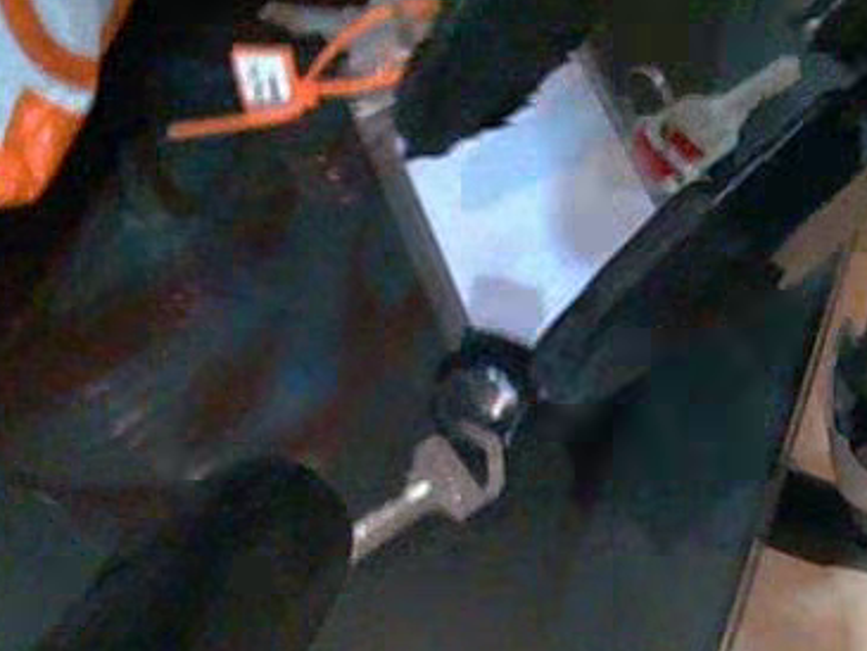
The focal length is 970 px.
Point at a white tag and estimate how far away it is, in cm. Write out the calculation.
Position in the image: (264, 67)
Edge pixels: (262, 48), (262, 108)
Size in the image = 108 - 48 = 60 px
Actual size ≈ 1.6 cm
Depth = focal length × actual size / size in the image = 970 × 1.6 / 60 = 25.9 cm
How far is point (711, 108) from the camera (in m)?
0.25
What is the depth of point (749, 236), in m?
0.15
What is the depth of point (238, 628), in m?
0.07
